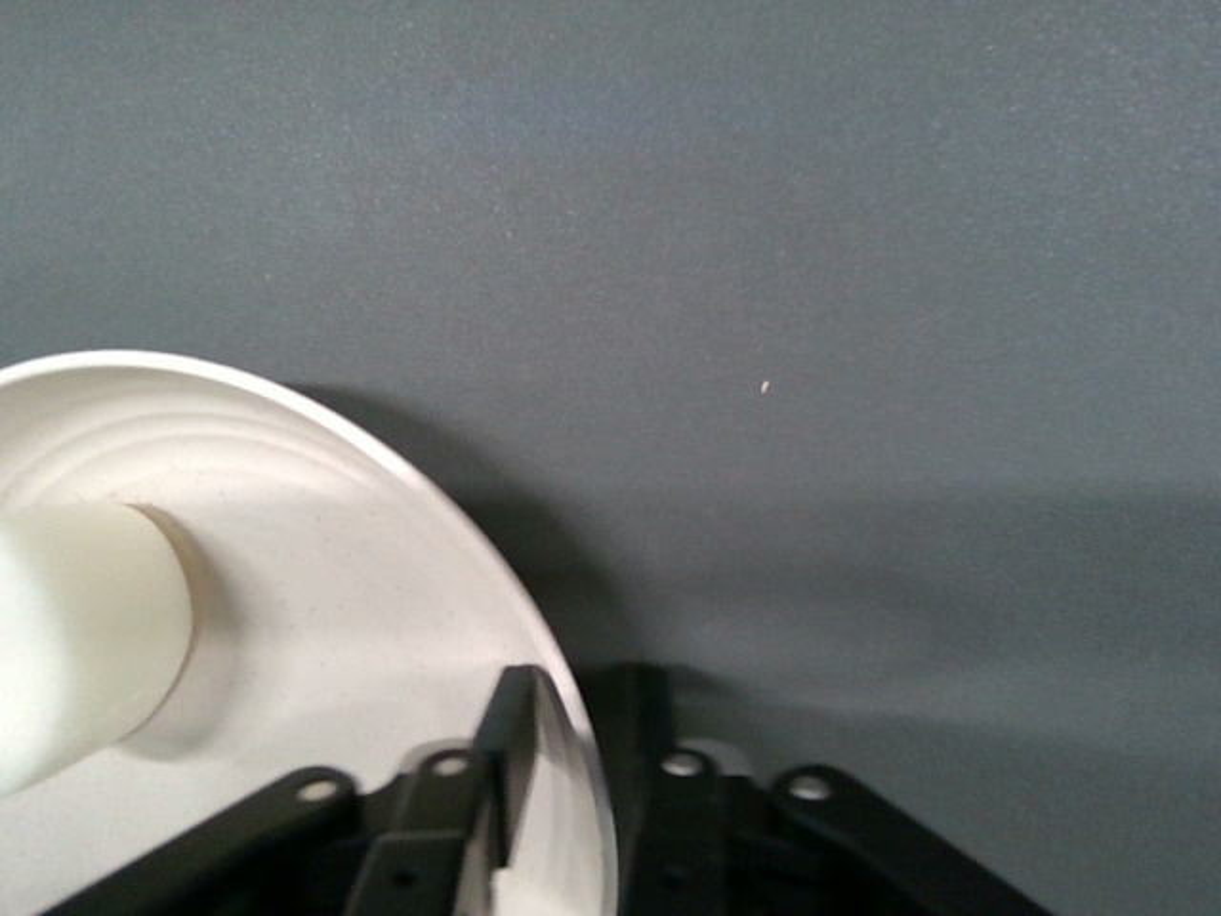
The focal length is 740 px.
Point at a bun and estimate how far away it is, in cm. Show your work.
Pixel: (79, 640)
Edge pixels: (96, 502), (96, 750)
Size in pixels = 750 - 502 = 248 px
Actual size ≈ 5.2 cm
Depth = focal length × actual size / size in pixels = 740 × 5.2 / 248 = 15.5 cm
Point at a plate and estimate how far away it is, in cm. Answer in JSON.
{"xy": [325, 630], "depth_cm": 16.7}
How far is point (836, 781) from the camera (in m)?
0.110
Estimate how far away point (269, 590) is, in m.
0.167
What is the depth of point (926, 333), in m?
0.142
